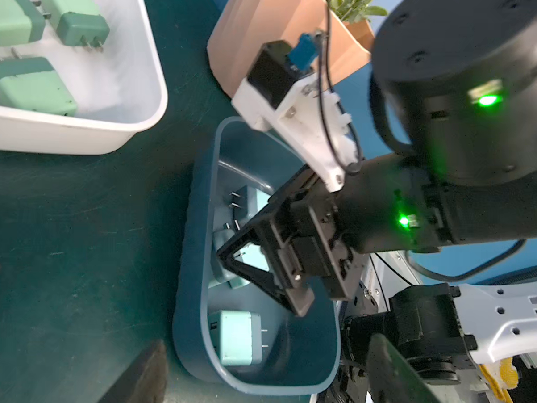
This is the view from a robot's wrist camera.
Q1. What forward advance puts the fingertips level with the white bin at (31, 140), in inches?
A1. The white bin at (31, 140): 4.8 inches.

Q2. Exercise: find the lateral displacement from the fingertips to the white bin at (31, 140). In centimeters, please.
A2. Just about 15.8 centimeters to the left.

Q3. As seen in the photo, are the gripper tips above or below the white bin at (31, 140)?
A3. In the photo, the gripper tips are below the white bin at (31, 140).

